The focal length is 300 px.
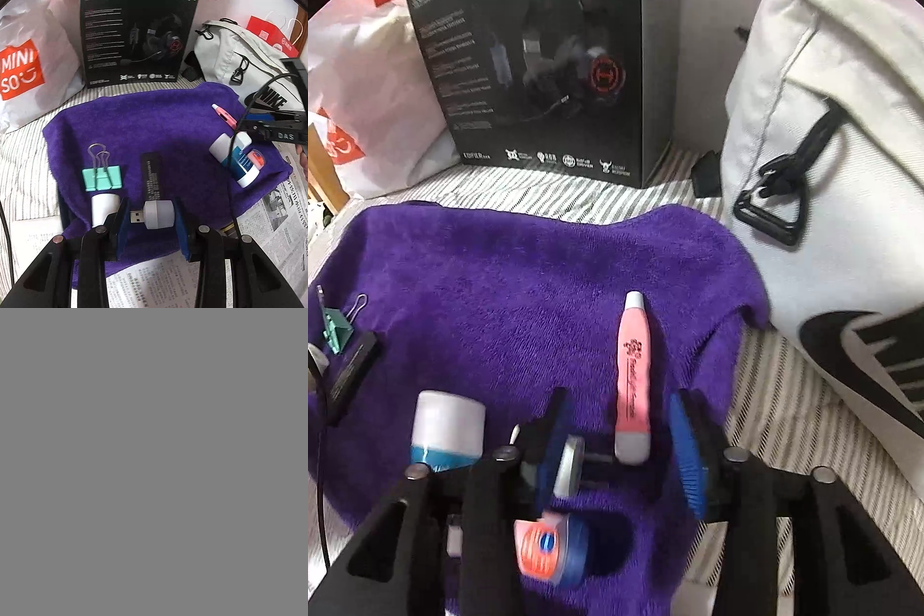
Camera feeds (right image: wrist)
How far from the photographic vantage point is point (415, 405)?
14.6 cm

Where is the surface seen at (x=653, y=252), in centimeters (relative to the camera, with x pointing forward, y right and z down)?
(15.5, 2.0, -2.9)

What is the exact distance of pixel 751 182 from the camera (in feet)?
0.39

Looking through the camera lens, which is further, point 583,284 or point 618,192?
point 618,192

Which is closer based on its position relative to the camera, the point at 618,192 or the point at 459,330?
the point at 459,330

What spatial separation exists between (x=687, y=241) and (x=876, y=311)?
9.8cm

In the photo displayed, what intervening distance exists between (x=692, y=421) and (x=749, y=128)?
0.13 metres

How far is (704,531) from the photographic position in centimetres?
11.2

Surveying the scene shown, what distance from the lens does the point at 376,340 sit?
160 millimetres

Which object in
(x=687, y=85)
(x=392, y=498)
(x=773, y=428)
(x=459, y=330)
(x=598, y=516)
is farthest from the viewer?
(x=687, y=85)

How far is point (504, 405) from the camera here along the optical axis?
147 millimetres

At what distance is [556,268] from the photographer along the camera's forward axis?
178mm

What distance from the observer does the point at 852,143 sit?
7.3cm

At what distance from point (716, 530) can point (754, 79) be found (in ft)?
0.70

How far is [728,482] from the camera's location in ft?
0.22

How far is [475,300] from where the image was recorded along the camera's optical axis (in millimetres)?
182

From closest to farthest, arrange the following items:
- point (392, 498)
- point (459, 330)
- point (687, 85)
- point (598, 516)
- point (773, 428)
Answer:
point (392, 498)
point (598, 516)
point (773, 428)
point (459, 330)
point (687, 85)

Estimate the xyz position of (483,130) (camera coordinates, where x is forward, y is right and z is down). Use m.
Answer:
(0.231, -0.126, -0.169)

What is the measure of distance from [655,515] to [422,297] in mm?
201

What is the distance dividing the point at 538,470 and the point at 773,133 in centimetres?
14.7

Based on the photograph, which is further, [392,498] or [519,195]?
[519,195]

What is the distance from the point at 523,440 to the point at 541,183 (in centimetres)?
22.9

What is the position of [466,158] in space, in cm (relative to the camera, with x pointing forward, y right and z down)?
(27.3, -16.3, -16.4)
